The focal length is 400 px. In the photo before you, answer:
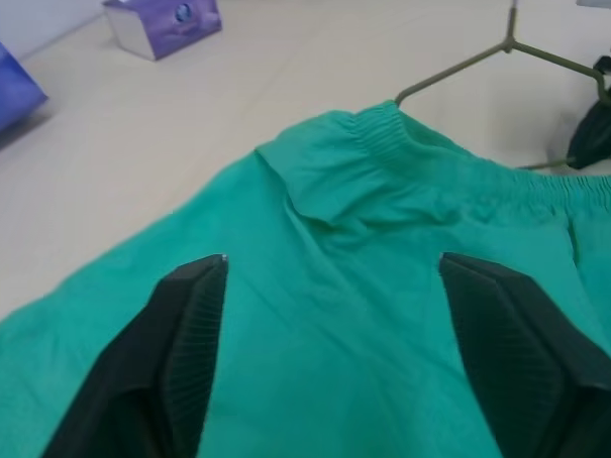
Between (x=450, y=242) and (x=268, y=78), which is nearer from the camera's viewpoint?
(x=450, y=242)

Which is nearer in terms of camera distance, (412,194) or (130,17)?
(412,194)

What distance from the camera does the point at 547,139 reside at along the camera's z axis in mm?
311

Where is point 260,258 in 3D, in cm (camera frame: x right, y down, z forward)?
(-2.7, 1.8, 23.3)

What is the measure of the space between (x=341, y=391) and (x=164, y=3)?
1.553 ft

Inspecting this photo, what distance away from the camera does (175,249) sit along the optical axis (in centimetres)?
24.3

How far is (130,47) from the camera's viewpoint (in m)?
0.488

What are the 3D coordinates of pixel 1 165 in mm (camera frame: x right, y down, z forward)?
(-268, -56, 345)

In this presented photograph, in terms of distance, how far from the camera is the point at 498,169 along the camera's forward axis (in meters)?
0.254

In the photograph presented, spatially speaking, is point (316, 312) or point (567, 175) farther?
point (567, 175)

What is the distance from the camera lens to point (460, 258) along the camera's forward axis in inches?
3.79

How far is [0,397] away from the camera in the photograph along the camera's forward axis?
0.184 m

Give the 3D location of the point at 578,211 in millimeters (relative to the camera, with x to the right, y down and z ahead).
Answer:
(163, -11, 237)

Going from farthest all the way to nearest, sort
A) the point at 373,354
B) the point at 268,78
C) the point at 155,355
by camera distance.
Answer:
the point at 268,78, the point at 373,354, the point at 155,355

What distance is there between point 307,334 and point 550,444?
142mm

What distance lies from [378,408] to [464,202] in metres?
0.136

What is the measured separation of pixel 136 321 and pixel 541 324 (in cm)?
6.9

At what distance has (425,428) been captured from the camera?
165 millimetres

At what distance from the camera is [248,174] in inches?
10.72

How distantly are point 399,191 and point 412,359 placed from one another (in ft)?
0.351

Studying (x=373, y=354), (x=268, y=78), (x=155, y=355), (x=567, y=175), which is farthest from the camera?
(x=268, y=78)

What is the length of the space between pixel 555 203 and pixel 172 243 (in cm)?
23.6

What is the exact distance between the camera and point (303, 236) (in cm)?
23.2
